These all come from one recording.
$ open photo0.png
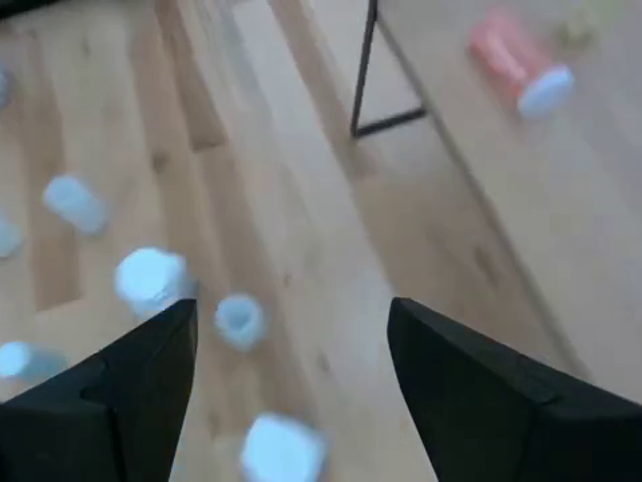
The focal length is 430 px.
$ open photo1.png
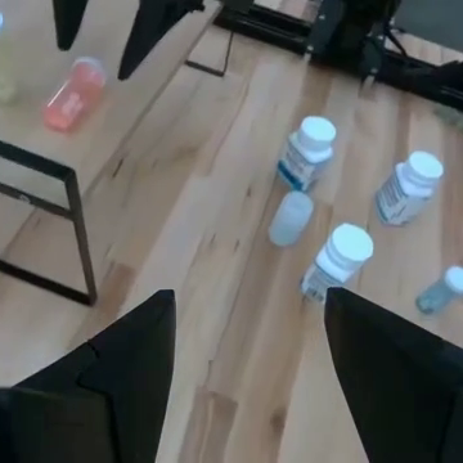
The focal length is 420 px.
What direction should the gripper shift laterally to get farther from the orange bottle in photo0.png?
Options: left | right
left
